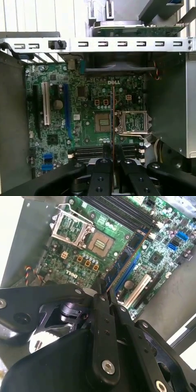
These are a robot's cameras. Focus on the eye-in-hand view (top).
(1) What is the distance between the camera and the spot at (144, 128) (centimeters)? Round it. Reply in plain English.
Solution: In this image, the depth of the spot at (144, 128) is roughly 33 centimeters.
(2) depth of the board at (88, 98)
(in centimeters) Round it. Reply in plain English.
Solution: The board at (88, 98) appears at a camera distance of 34 centimeters.
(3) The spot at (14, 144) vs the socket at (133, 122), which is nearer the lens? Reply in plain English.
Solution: Measured from the camera, the closer of the spot at (14, 144) and the socket at (133, 122) is the spot at (14, 144).
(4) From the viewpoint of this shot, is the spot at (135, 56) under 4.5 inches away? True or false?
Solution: False.
